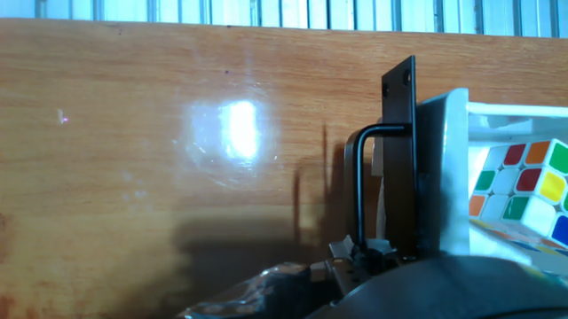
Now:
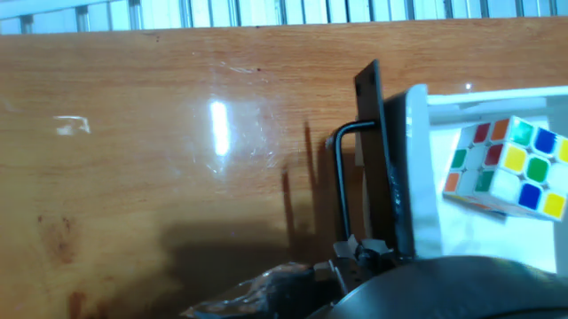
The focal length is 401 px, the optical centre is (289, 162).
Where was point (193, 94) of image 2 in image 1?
[152, 92]
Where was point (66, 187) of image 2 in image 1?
[6, 181]
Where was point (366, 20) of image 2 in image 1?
[349, 28]
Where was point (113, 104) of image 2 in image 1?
[65, 96]
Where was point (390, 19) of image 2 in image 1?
[375, 29]
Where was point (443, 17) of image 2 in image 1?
[432, 30]
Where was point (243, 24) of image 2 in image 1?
[214, 22]
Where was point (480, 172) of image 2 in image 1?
moved
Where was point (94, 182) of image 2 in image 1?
[36, 179]
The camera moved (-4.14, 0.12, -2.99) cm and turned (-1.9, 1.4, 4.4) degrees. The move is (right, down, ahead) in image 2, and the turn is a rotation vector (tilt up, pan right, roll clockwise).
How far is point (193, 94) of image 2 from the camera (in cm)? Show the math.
Same point in image 1: (152, 92)
Lens distortion: small
Corrected for the turn = (152, 92) rotated by (1.9, -1.4, -4.4) degrees = (135, 89)
Parallax in x = 135 - 193 = -58 px
Pixels from centre = 135 - 289 = -154 px
Depth = (focal length * move right - pixels from centre * move ahead) / parallax = (401 * (-4.14) - (-154) * (-2.99)) / (-58) = (-1660.14 - 460.46) / (-58) = -2120.6 / (-58) = 36.6 cm
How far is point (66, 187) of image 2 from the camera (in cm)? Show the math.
Same point in image 1: (6, 181)
Lens distortion: small
Corrected for the turn = (6, 181) rotated by (1.9, -1.4, -4.4) degrees = (-7, 190)
Parallax in x = -7 - 66 = -73 px
Pixels from centre = -7 - 289 = -296 px
Depth = (focal length * move right - pixels from centre * move ahead) / parallax = (401 * (-4.14) - (-296) * (-2.99)) / (-73) = (-1660.14 - 885.04) / (-73) = -2545.18 / (-73) = 34.9 cm
